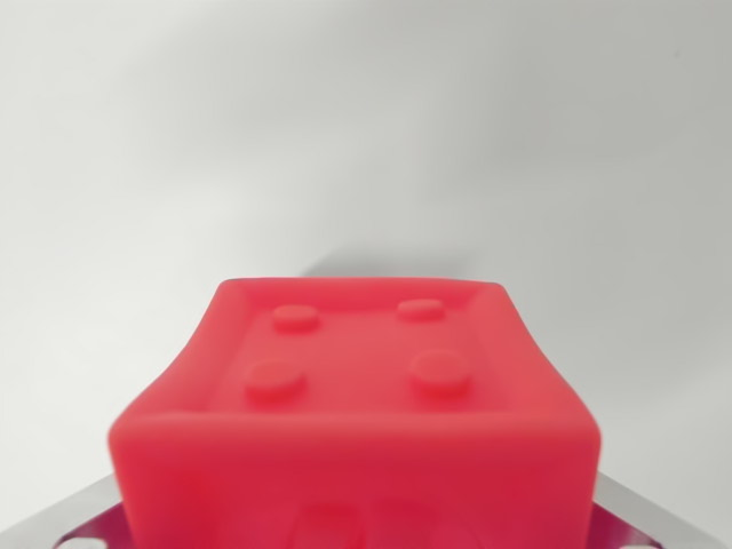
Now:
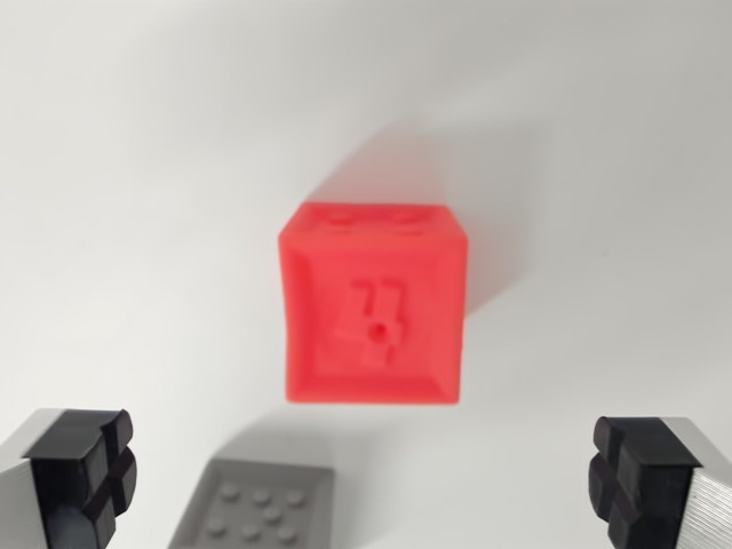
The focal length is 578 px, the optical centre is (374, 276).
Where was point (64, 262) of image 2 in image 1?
[111, 95]
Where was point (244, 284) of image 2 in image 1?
[298, 112]
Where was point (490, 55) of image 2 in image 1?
out of view
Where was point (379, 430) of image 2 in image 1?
[441, 272]
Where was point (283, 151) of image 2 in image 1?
out of view
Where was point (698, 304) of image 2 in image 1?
out of view
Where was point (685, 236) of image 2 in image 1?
out of view
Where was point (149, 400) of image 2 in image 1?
[202, 249]
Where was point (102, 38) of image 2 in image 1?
out of view
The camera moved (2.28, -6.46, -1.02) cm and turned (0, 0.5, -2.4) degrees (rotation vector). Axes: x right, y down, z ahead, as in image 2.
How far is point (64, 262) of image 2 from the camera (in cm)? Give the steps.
Match in image 1: (111, 95)
Lens distortion: small
Without the rotation = (111, 95) rotated by (0, -0.5, 2.4) degrees = (113, 83)
Shift in y = 83 - 262 = -179 px
Pixels from centre = 83 - 276 = -193 px
Depth = (focal length × move down - pixels from centre × move ahead) / shift = (578 × (-6.46) - (-193) × (-1.02)) / (-179) = (-3733.88 - 196.86) / (-179) = -3930.74 / (-179) = 22.0 cm
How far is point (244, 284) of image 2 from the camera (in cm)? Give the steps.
Match in image 1: (298, 112)
Lens distortion: small
Without the rotation = (298, 112) rotated by (0, -0.5, 2.4) degrees = (300, 109)
Shift in y = 109 - 284 = -175 px
Pixels from centre = 109 - 276 = -167 px
Depth = (focal length × move down - pixels from centre × move ahead) / shift = (578 × (-6.46) - (-167) × (-1.02)) / (-175) = (-3733.88 - 170.34) / (-175) = -3904.22 / (-175) = 22.3 cm
